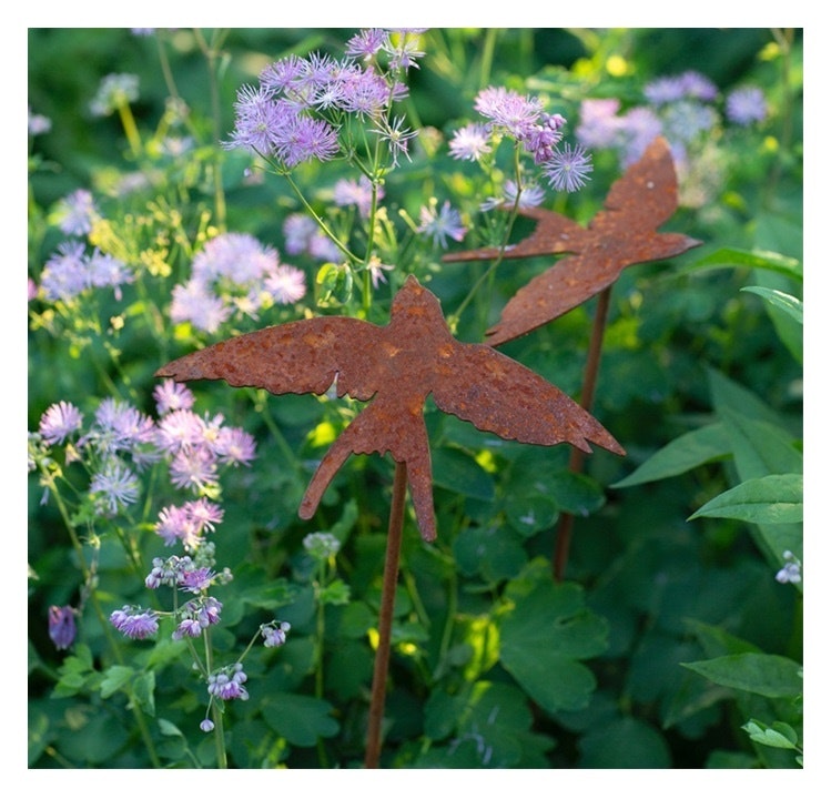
[INFO] camera-to-thin metal rod @ (386, 615) distance: 72 cm.
[INFO] point (581, 319) z distance from camera: 107 cm.
[INFO] lens-to-point (201, 306) distance: 84 cm.
[INFO] range to the large rusty swallow cutout @ (395, 388): 67 cm.
[INFO] closer one (point (786, 384), point (555, 284)): Point (555, 284).
[INFO] measured distance the thin metal rod @ (386, 615) to point (201, 306): 21 cm.
